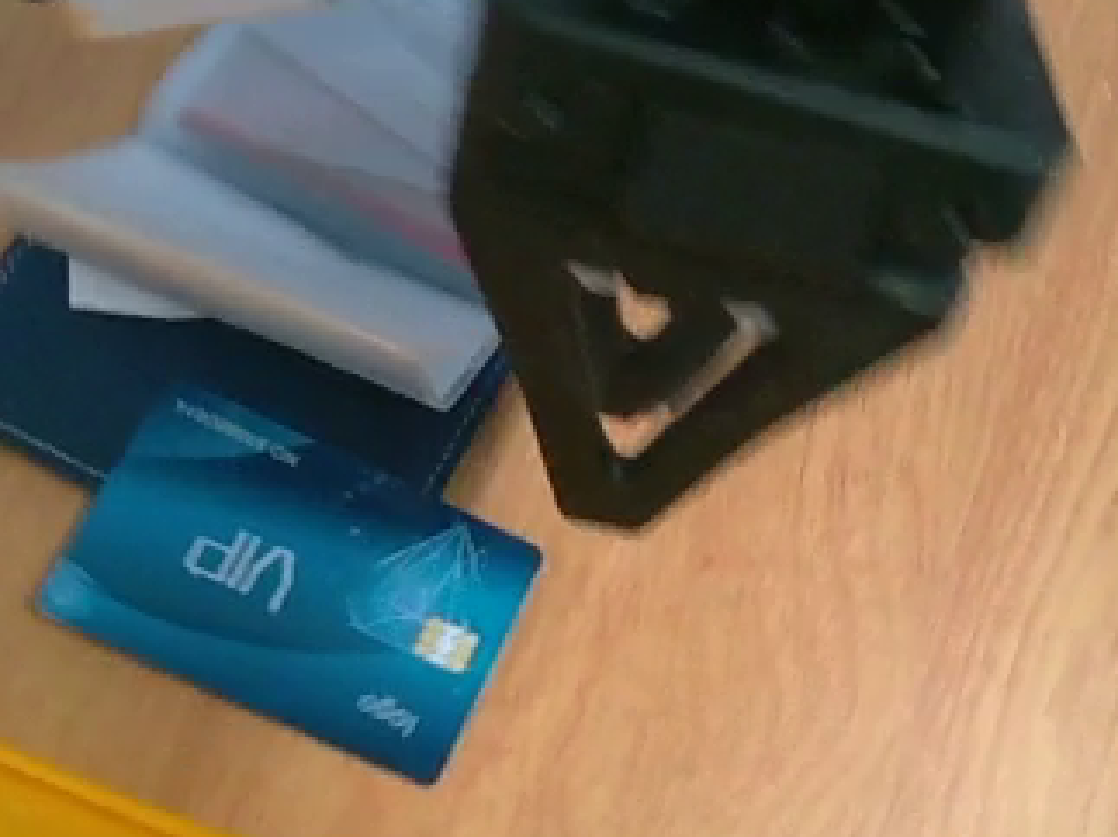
- Considering the gripper fingers open to 2.7 cm, is the blue card marked VIP narrow enough to fit between them?
[A] No
[B] Yes
- A
- Considering only horizontal position, should the blue card marked VIP be moved right or left to be centred in the frame?
[A] right
[B] left
- A
